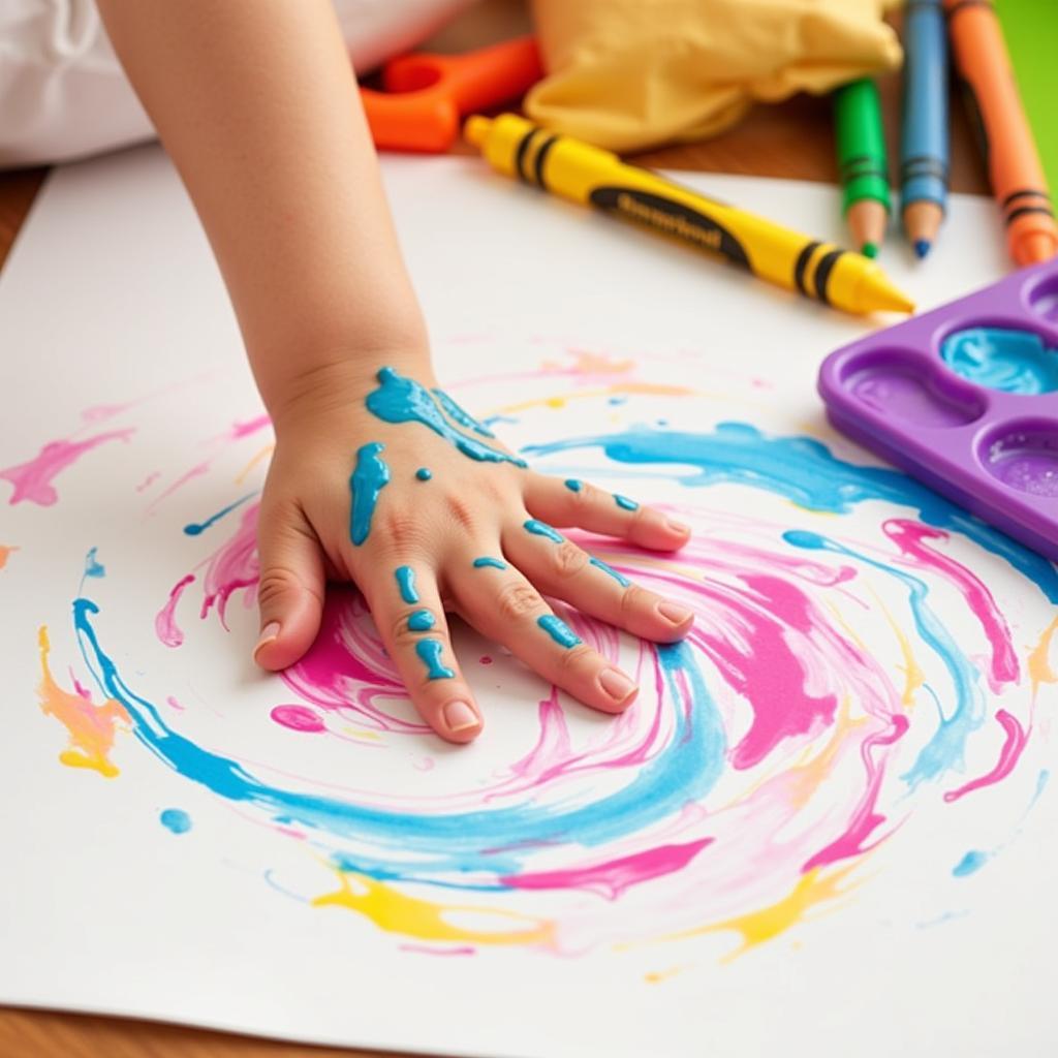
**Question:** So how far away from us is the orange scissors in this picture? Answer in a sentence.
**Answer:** The orange scissors lie at roughly 59.2 cm from the camera.

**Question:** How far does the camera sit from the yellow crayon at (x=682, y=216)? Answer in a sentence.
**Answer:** The yellow crayon at (x=682, y=216) lies at roughly 54.8 cm from the camera.

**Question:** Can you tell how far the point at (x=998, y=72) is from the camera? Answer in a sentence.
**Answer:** The distance between the camera and the point at (x=998, y=72) comes out to 58.8 cm.

